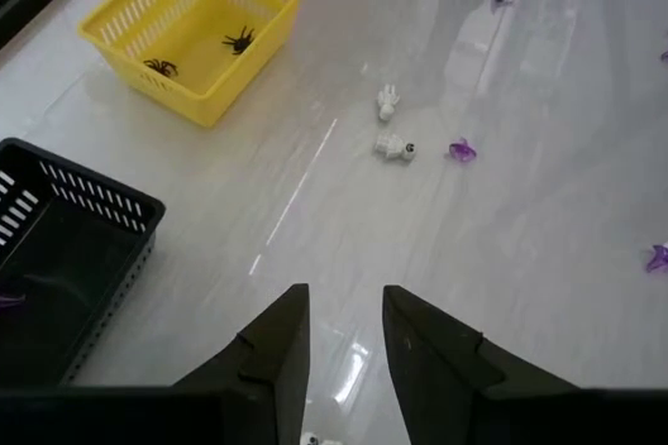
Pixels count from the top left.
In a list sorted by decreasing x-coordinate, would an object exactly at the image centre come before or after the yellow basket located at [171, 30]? before
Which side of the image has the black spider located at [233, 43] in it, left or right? left
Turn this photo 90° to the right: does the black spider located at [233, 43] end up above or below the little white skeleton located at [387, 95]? above
